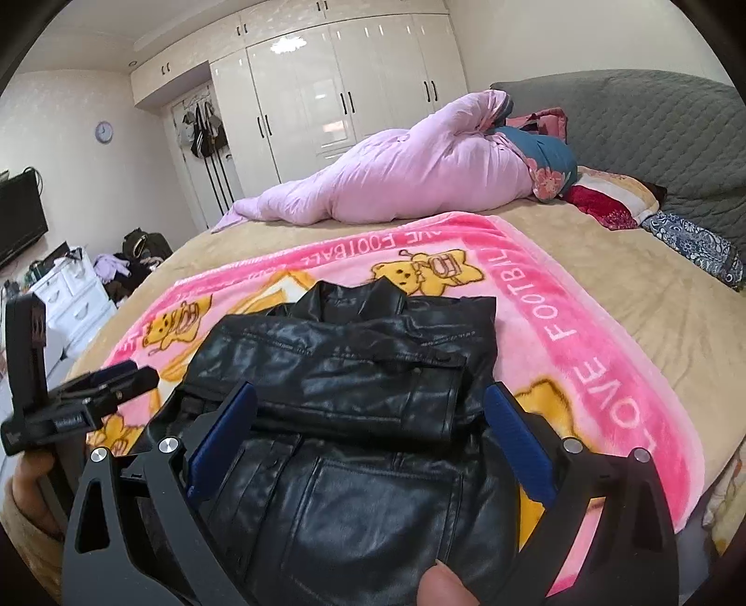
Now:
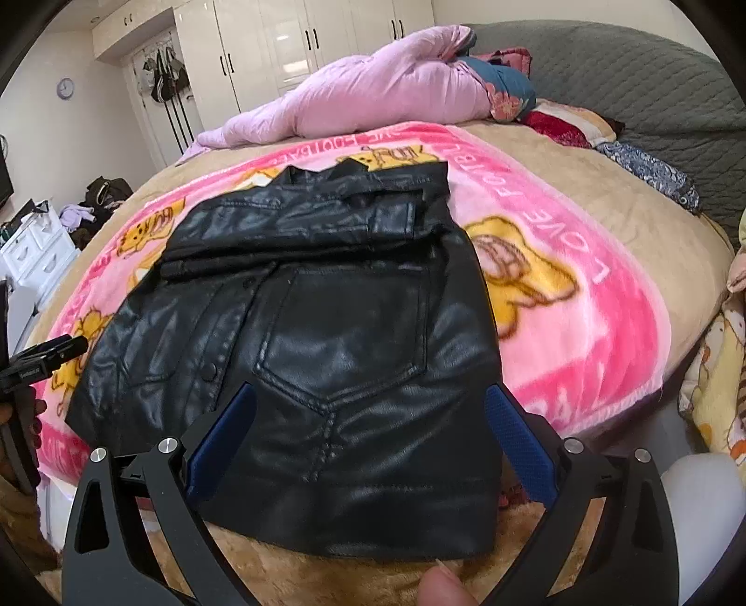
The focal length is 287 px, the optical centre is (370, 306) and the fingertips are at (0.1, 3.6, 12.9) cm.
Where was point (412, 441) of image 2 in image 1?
out of view
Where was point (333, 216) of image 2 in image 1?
[363, 388]
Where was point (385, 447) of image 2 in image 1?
out of view
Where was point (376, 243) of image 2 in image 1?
[408, 437]
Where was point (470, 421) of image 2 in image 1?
out of view
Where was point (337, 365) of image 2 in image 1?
[358, 585]
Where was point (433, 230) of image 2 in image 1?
[475, 418]
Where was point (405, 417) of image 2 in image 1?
out of view
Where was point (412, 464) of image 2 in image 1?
out of view
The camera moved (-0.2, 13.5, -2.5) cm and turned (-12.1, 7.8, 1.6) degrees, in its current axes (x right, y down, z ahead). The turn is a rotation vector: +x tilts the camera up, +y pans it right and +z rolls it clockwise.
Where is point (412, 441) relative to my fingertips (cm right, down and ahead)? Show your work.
In image 1: out of view, so can't triangulate
Estimated depth ~ 14.6 cm
Right of the camera ~ 2.3 cm
Down from the camera ~ 7.5 cm
From the fingertips = (right, down, depth) - fingertips = (2.3, 7.5, 14.6) - (0.1, 3.6, 12.9) = (2.2, 3.9, 1.7) cm
Between the fingers? no
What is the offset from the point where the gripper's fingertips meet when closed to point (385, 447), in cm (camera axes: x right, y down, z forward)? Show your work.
In image 1: out of view, so can't triangulate
Estimated depth ~ 14.7 cm
Right of the camera ~ 0.8 cm
Down from the camera ~ 8.0 cm
From the fingertips = (right, down, depth) - fingertips = (0.8, 8.0, 14.7) - (0.1, 3.6, 12.9) = (0.7, 4.4, 1.8) cm
Between the fingers? no
